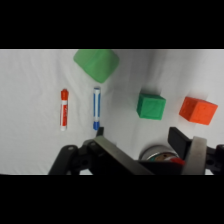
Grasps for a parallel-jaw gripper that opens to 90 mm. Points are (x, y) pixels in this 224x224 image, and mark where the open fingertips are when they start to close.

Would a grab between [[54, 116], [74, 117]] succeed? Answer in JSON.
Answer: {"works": true}

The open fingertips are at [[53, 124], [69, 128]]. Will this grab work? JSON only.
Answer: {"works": false, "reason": "off_balance"}

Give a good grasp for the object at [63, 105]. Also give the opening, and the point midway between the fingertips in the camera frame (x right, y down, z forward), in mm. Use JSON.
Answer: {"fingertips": [[57, 109], [71, 111]], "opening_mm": 39, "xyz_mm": [-138, -8, 349]}

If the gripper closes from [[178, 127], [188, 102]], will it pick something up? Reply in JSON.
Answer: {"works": false, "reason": "finger_hits_object"}

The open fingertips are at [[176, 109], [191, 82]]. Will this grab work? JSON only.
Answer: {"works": false, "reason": "misses"}

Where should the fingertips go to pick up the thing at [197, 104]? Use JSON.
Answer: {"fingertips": [[190, 122], [202, 97]]}

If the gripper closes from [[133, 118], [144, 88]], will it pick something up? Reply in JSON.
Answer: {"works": true}

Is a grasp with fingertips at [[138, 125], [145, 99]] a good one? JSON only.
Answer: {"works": false, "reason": "finger_hits_object"}

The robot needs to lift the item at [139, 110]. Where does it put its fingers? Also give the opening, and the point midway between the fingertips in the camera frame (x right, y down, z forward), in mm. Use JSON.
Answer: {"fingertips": [[147, 120], [155, 90]], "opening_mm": 86, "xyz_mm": [106, -20, 328]}

